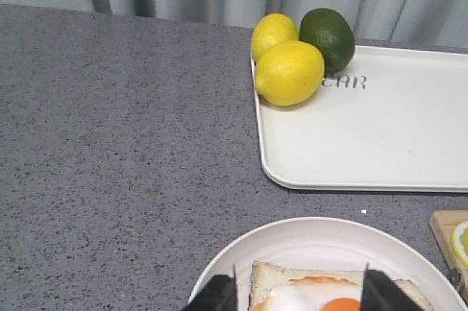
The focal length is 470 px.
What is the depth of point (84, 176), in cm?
40.6
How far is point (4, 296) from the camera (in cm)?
31.9
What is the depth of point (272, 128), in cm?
48.6
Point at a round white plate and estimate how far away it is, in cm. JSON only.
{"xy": [318, 243], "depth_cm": 37.7}
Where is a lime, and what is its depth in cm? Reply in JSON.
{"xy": [325, 29], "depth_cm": 53.6}
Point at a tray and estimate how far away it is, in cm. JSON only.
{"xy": [409, 120], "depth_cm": 53.5}
